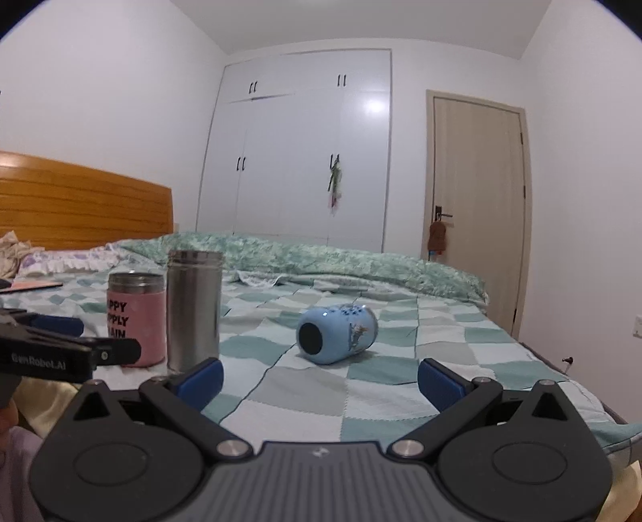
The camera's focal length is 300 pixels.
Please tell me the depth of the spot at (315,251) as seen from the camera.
49.4 in
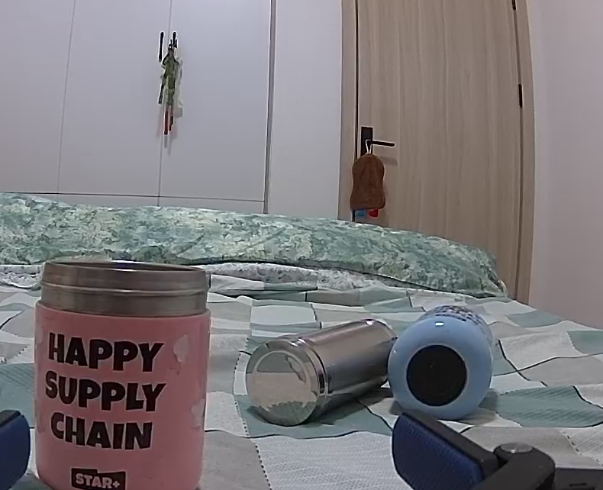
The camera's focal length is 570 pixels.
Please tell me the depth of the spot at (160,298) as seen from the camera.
8.9 in
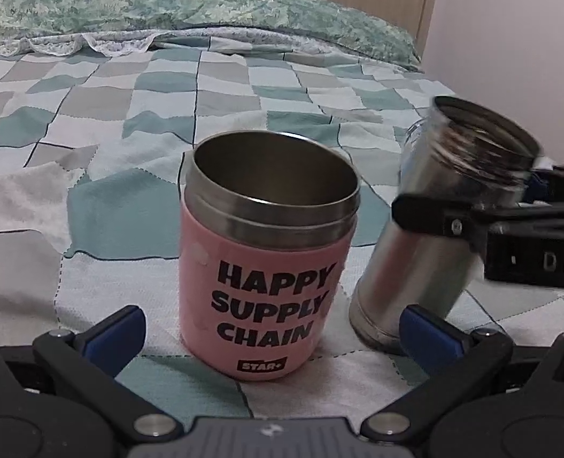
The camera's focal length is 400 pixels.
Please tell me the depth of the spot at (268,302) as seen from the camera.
6.6 in
